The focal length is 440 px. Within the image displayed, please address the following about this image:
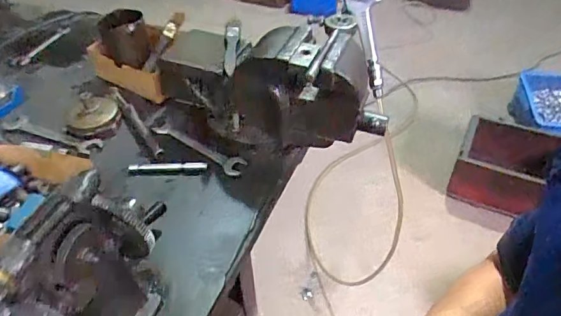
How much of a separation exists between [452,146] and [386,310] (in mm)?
928

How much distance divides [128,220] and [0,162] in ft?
0.982

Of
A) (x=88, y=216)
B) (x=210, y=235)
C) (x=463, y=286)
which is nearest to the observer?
(x=88, y=216)

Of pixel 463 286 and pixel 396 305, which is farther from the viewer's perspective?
pixel 396 305

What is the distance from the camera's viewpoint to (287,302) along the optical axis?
1125mm

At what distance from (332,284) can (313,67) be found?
2.527 feet

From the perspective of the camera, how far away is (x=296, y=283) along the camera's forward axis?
3.838 ft

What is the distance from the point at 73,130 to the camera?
0.664m

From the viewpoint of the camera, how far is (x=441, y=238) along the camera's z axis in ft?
4.204

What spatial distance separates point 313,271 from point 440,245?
0.380 m

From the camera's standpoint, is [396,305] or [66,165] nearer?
[66,165]

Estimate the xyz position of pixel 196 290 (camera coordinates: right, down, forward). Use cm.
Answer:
(-9.3, 14.7, 49.0)

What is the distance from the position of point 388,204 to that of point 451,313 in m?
0.937

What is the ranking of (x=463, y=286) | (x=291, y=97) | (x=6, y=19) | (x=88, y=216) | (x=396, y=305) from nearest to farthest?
(x=88, y=216), (x=463, y=286), (x=291, y=97), (x=6, y=19), (x=396, y=305)

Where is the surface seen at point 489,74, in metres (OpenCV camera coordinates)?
(1.130, -0.452, 2.392)

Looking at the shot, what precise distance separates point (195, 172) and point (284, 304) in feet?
2.038

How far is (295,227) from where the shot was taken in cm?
138.2

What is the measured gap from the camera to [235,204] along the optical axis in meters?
0.582

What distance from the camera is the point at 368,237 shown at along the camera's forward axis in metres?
1.242

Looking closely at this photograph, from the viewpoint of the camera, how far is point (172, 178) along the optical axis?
2.019 ft

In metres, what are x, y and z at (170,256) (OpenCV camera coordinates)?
(-0.128, 0.114, 0.514)

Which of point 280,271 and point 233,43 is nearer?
point 233,43

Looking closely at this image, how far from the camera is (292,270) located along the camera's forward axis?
47.28 inches
